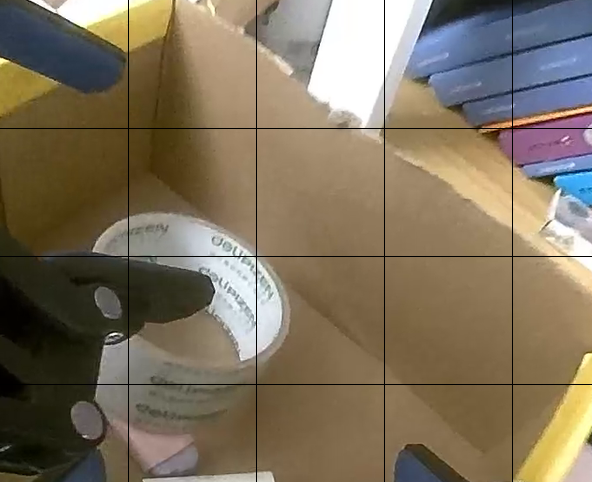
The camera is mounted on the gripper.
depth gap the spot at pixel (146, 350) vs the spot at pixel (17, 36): 6.3 cm
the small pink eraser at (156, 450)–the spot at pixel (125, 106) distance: 15.7 cm
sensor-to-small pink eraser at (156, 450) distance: 24.2 cm
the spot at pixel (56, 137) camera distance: 26.8 cm
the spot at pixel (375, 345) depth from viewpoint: 30.6 cm
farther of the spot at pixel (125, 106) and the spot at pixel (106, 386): the spot at pixel (125, 106)
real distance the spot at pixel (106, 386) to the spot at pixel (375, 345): 13.1 cm
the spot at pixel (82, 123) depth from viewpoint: 27.7 cm
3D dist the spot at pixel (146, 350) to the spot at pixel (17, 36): 11.5 cm
